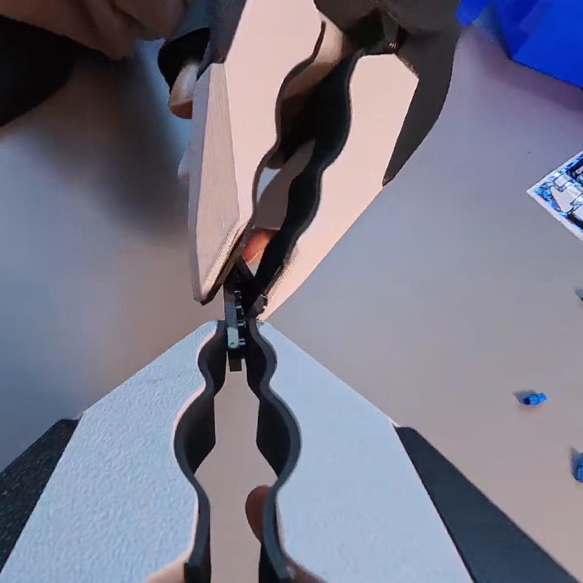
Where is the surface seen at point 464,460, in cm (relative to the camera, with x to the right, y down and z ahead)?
(8.0, 8.2, 24.3)

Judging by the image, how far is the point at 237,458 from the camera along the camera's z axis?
0.20 meters

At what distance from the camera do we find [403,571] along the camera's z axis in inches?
2.59

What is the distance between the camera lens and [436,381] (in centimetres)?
26.6

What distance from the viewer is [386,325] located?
0.28 meters

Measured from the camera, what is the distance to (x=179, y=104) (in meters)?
0.20

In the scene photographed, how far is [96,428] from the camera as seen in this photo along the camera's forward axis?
0.09 meters

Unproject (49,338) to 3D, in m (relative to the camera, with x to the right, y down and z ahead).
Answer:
(-0.098, 0.020, 0.202)

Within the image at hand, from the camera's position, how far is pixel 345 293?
281mm

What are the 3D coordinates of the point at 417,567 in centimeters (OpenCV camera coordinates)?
(1.7, 3.7, 6.7)

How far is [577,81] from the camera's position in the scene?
1.834 feet

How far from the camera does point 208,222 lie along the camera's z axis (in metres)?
0.15
